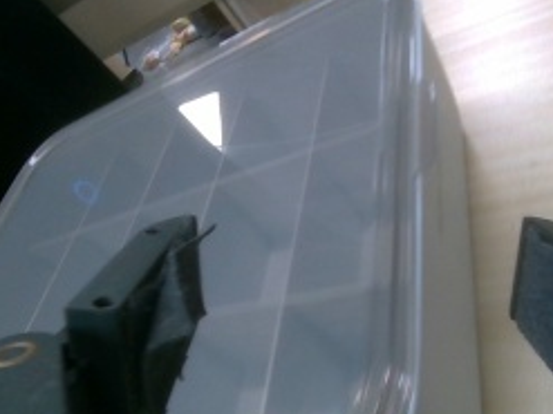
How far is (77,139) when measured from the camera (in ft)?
1.266

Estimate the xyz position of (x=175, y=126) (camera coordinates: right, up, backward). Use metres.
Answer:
(-0.068, 0.055, -0.337)

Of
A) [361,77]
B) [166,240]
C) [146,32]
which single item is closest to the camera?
[166,240]

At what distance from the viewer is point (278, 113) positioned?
0.969 ft

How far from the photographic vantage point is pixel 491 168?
9.33 inches

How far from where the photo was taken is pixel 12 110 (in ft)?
4.644

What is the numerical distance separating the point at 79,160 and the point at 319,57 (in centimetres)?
20.8

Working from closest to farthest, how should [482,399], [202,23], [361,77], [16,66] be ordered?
[482,399] → [361,77] → [16,66] → [202,23]

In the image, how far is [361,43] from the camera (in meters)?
0.259

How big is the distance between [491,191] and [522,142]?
0.032m

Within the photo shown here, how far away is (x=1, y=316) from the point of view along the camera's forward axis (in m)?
0.324

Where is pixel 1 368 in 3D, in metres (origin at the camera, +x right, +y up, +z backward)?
(-0.036, -0.021, -0.067)

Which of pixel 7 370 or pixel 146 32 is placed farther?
pixel 146 32

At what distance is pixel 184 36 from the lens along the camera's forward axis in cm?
215.6

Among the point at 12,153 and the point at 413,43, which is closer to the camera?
the point at 413,43

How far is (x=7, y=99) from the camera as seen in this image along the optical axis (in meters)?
1.406

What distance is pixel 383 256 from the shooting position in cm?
14.3

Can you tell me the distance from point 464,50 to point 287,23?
0.115 m

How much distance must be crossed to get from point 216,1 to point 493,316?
4.962ft

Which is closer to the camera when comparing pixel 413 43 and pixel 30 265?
pixel 413 43

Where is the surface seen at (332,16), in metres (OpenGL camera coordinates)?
(0.031, 0.103, -0.263)

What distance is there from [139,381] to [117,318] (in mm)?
12
